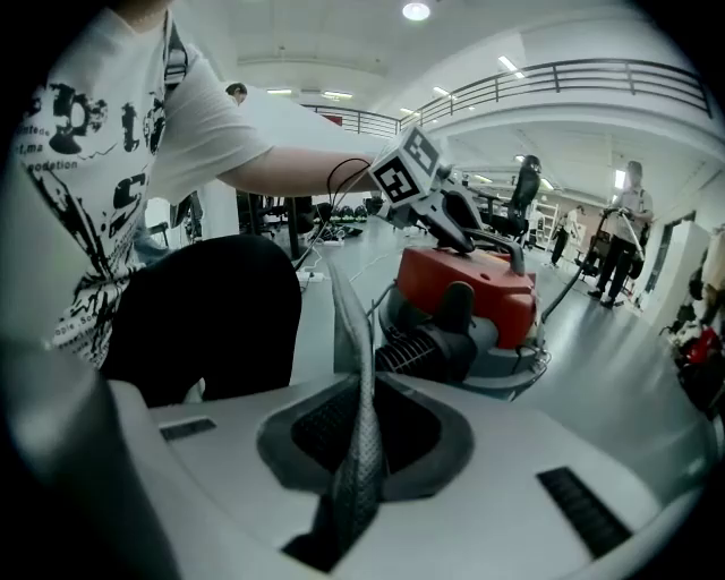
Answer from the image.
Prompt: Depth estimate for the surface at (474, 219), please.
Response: around 25.4 cm

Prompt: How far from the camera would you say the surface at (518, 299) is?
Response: around 15.3 cm

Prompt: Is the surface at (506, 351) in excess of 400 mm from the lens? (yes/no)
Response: no

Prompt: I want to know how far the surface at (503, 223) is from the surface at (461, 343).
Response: around 206.5 cm

